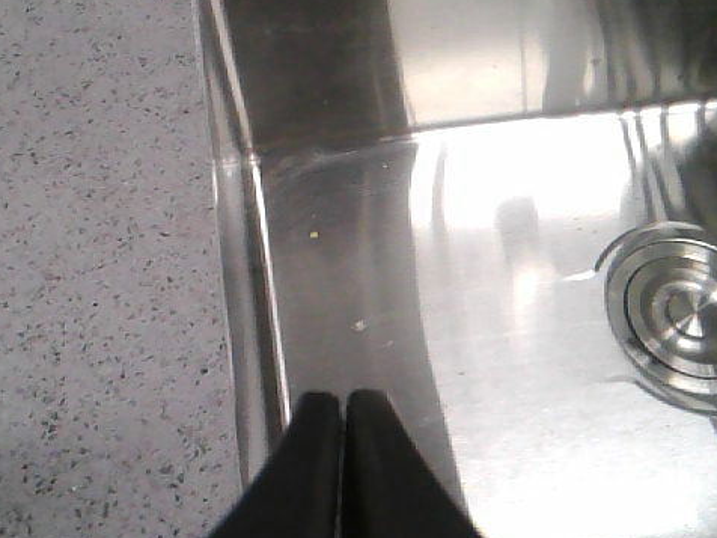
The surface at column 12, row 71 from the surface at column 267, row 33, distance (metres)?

Around 0.153 m, point to point.

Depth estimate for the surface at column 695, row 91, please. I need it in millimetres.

Its depth is about 548 mm.

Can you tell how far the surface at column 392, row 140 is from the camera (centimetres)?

I'd estimate 52.9 cm.

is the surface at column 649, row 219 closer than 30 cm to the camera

No

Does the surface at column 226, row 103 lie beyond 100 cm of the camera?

No

